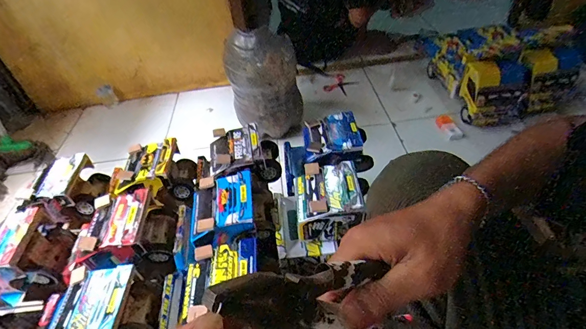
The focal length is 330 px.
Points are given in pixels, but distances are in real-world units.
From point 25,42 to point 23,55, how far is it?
56 millimetres

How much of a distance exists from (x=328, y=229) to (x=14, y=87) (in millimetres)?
1367

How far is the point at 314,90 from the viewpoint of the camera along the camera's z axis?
128.6 centimetres

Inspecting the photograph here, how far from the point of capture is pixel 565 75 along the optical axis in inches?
39.96

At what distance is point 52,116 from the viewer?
4.286 feet

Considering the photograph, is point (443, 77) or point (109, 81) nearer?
point (443, 77)

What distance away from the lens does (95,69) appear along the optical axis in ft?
4.154

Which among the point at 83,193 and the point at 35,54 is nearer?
the point at 83,193

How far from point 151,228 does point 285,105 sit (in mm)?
598

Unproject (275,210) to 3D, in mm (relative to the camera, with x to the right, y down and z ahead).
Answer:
(-30, 78, 570)

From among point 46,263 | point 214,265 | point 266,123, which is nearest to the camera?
point 214,265

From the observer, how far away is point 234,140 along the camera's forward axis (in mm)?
629

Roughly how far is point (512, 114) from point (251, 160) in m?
0.874

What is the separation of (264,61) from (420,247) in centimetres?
78.8

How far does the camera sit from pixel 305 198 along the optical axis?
534mm

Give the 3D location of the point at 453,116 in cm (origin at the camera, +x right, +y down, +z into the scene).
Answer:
(51.8, -15.4, 107.5)

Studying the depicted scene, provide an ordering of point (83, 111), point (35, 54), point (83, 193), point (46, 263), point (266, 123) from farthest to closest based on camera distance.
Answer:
1. point (83, 111)
2. point (35, 54)
3. point (266, 123)
4. point (83, 193)
5. point (46, 263)

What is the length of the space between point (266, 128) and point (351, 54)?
21.54 inches

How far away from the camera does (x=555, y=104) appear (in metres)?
1.063

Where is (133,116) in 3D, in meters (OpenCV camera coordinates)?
(-0.606, -0.182, 1.266)

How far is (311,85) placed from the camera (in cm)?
131.0

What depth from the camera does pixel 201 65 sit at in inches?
50.72
